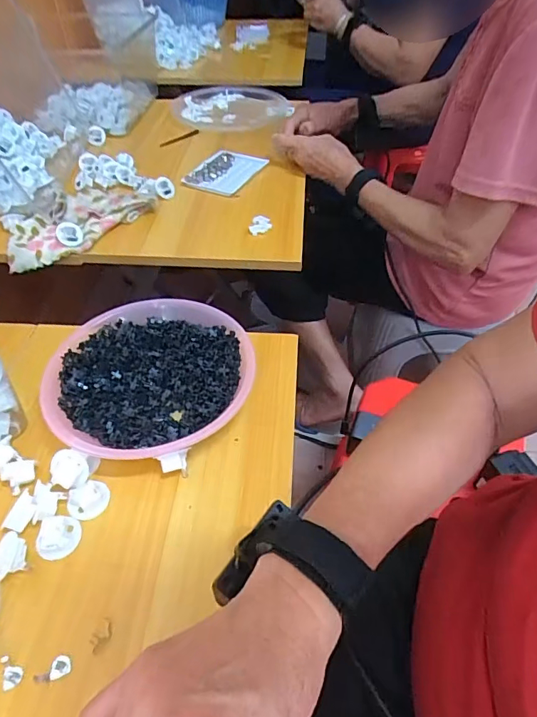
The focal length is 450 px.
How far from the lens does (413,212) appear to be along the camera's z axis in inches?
25.97

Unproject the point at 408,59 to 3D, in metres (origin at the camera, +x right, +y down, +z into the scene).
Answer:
(0.313, -0.668, 1.017)

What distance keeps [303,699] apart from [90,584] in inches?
7.84

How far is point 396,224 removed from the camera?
26.35 inches

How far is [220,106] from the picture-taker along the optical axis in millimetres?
935

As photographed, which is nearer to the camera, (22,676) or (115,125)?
(22,676)

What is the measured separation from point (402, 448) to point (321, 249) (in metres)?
0.581

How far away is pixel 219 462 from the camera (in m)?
0.401

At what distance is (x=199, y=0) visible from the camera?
1089 millimetres

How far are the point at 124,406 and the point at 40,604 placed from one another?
6.56 inches

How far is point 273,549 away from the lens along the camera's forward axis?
243 millimetres

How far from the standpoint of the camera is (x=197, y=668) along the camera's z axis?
0.618 ft

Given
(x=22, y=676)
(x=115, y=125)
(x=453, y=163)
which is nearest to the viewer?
(x=22, y=676)

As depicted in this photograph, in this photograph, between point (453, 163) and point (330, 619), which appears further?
point (453, 163)

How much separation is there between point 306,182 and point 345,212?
0.082 meters

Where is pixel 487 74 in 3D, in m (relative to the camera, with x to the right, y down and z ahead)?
(0.262, -0.339, 0.544)

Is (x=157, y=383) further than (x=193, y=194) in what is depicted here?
No

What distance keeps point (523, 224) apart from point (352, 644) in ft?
1.838

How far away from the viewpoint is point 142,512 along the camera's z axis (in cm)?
36.7

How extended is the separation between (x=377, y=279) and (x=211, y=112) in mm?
477

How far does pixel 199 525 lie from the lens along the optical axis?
0.362 metres

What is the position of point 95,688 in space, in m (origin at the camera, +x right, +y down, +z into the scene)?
(-0.109, 0.207, 0.286)

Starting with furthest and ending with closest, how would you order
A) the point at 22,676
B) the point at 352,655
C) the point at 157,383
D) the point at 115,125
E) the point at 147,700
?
the point at 115,125, the point at 157,383, the point at 352,655, the point at 22,676, the point at 147,700
